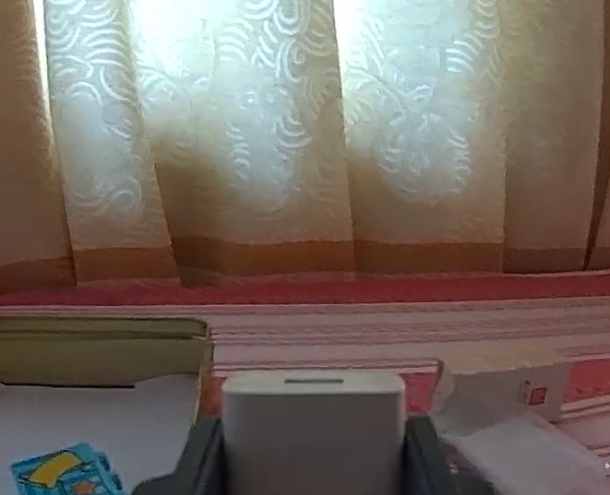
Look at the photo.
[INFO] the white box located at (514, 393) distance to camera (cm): 28.7
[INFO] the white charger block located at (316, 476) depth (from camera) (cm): 10.5
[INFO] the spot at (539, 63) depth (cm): 49.4
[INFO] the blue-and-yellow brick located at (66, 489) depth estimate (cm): 19.0
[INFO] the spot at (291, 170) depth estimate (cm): 47.7
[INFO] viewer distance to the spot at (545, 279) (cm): 52.8
